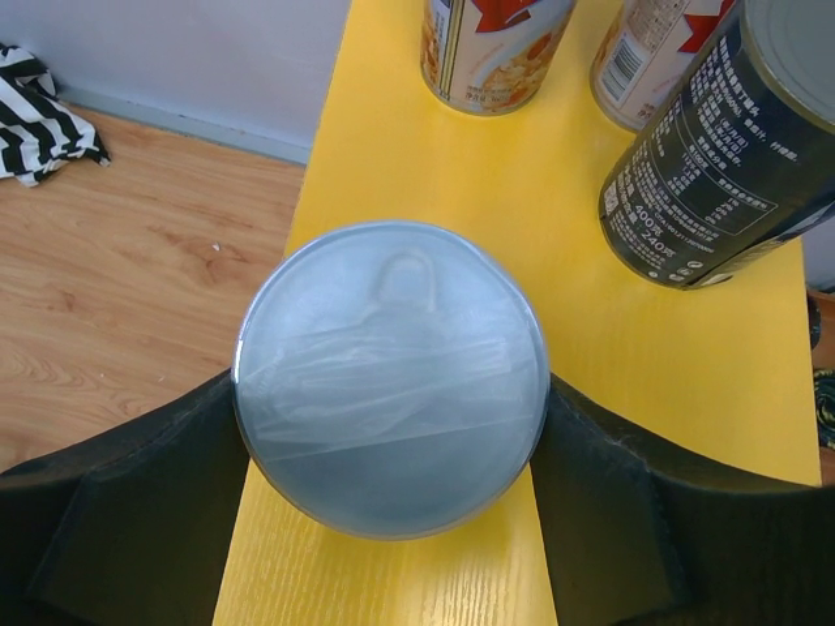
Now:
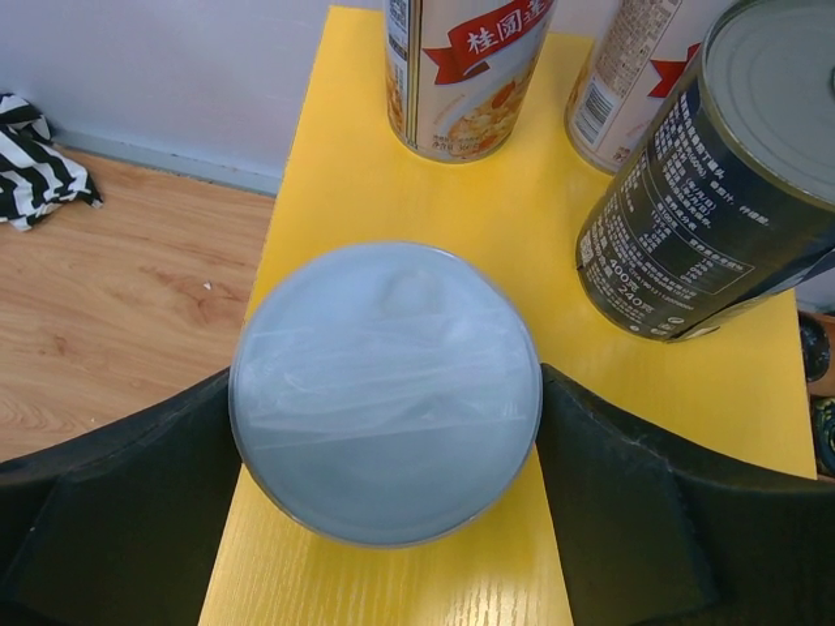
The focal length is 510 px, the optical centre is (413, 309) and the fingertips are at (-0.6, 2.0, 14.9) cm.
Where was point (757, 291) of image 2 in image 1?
[777, 231]
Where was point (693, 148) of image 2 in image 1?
[730, 88]
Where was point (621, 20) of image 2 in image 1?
out of view
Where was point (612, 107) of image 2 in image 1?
[641, 63]
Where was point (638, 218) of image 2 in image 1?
[668, 162]
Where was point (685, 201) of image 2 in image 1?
[718, 141]
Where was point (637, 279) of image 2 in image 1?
[662, 223]
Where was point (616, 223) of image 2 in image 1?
[644, 169]
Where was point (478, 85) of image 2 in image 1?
[517, 34]
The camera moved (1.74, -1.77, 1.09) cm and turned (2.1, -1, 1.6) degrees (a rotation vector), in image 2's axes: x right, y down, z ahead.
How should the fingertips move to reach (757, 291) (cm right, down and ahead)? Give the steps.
In image 1: (777, 231)
Lens distortion: small
Without the rotation = (777, 231) rotated by (-2.1, 1, -1.6) degrees = (787, 239)
Shift in y = 239 - 291 = -52 px
Pixels from centre = 239 - 309 = -70 px
Depth = (focal length × move down - pixels from centre × move ahead) / shift = (510 × (-1.77) - (-70) × 1.09) / (-52) = (-902.7 - (-76.3)) / (-52) = -826.4 / (-52) = 15.9 cm
Right of the camera ≈ 10.9 cm
Down from the camera ≈ -0.6 cm
Offset = (right, down, depth) - fingertips = (10.9, -0.6, 15.9) - (-0.6, 2.0, 14.9) = (11.5, -2.6, 1.0) cm
Is that point where the fingertips would close? no
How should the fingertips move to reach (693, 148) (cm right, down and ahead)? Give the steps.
In image 1: (730, 88)
Lens distortion: small
Without the rotation = (730, 88) rotated by (-2.1, 1, -1.6) degrees = (731, 99)
Shift in y = 99 - 148 = -49 px
Pixels from centre = 99 - 309 = -210 px
Depth = (focal length × move down - pixels from centre × move ahead) / shift = (510 × (-1.77) - (-210) × 1.09) / (-49) = (-902.7 - (-228.9)) / (-49) = -673.8 / (-49) = 13.8 cm
Right of the camera = (x - centre x) × depth / focal length = (693 - 413) × 13.8 / 510 = 7.6 cm
Down from the camera = (y - centre y) × depth / focal length = (148 - 309) × 13.8 / 510 = -4.4 cm
Offset = (right, down, depth) - fingertips = (7.6, -4.4, 13.8) - (-0.6, 2.0, 14.9) = (8.2, -6.4, -1.1) cm
Is that point where the fingertips would close? no
